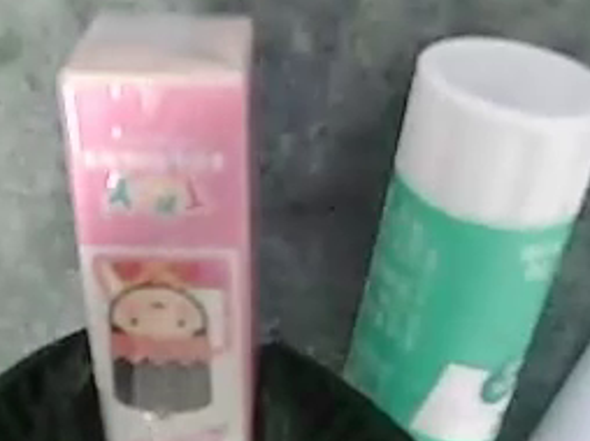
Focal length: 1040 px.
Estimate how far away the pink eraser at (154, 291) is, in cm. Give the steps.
True size ≈ 1.8 cm
Edges: (82, 292), (253, 290)
Size in the image = sqrt((253 - 82)^2 + (292 - 290)^2) = 171 px
Depth = focal length * true size / size in the image = 1040 * 1.8 / 171 = 10.9 cm
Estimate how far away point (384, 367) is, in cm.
12.3
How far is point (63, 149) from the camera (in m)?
0.130
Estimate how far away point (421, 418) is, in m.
0.124
